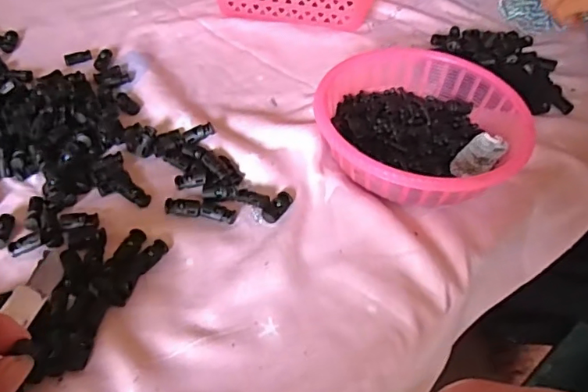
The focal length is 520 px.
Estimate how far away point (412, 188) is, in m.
0.420
